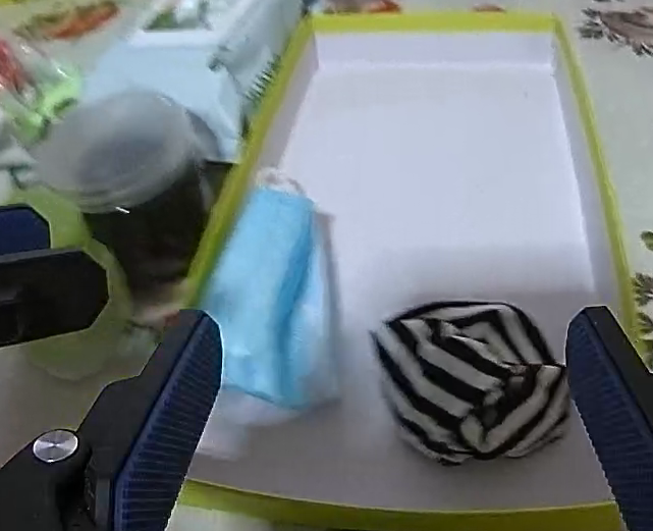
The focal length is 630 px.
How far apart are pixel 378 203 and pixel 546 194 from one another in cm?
7.9

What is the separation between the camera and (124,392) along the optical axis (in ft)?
0.32

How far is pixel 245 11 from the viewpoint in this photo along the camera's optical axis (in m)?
0.31

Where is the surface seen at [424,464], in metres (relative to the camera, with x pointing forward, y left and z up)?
(0.203, -0.031, -0.068)

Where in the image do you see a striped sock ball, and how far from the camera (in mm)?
(474, 385), 183 mm

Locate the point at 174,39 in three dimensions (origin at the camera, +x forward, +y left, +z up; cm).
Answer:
(30.3, 8.1, 11.4)

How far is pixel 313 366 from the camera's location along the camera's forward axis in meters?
0.22

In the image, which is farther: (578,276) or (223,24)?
(223,24)

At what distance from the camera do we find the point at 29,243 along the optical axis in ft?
0.54

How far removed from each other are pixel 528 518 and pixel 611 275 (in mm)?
95

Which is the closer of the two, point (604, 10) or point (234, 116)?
point (234, 116)

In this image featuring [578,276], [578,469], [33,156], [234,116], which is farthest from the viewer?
[33,156]

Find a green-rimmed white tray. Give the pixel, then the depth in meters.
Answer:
(453, 166), 0.298 meters

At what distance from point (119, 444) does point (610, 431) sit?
2.98 inches

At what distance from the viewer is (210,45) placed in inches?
11.64

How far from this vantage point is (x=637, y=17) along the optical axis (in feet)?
1.26

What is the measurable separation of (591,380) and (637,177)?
8.36 inches

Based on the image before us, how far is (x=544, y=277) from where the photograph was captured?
245mm

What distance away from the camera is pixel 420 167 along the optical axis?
11.87 inches
